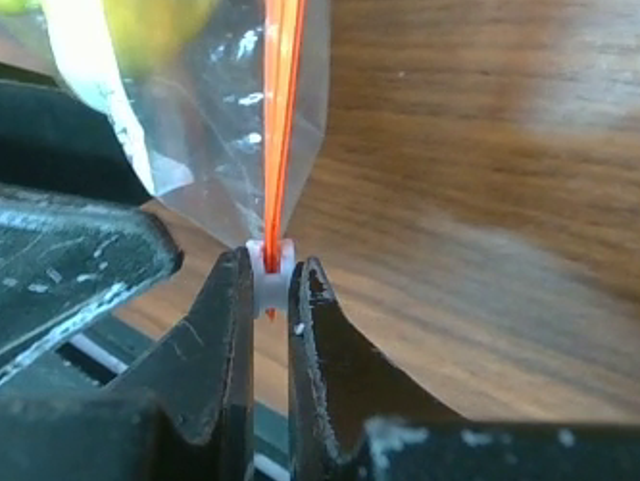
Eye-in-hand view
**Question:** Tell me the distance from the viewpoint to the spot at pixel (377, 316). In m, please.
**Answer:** Depth: 0.201 m.

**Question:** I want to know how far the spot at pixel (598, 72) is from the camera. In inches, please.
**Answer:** That's 5.6 in.

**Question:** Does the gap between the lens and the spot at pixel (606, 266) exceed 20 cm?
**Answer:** nope

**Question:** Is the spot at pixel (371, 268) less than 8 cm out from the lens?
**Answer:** nope

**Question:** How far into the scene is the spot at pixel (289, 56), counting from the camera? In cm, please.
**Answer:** It's roughly 11.4 cm from the lens.

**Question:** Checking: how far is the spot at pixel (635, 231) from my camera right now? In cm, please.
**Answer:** About 14.7 cm.

